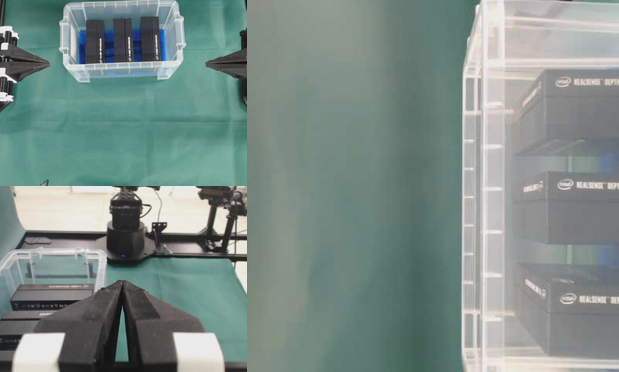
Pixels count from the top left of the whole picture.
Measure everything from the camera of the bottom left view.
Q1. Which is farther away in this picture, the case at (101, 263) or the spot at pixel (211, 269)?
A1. The spot at pixel (211, 269).

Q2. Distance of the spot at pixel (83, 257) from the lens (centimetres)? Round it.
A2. 49 cm.

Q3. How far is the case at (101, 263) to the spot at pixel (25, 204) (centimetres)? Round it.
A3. 253 cm.

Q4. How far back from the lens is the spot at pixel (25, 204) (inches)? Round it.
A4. 105 in.

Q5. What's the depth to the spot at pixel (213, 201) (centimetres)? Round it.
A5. 60 cm.

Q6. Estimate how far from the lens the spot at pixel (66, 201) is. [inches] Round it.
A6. 110 in.

